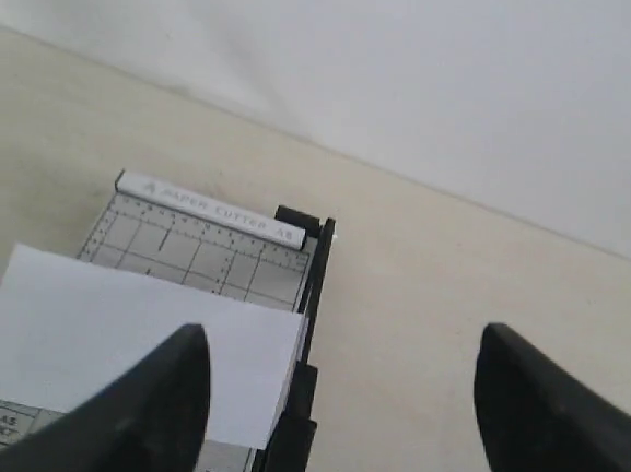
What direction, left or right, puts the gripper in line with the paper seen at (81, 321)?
left

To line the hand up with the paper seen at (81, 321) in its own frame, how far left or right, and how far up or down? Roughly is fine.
19 centimetres to the left, 13 centimetres down

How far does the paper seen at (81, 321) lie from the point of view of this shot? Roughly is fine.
39 centimetres

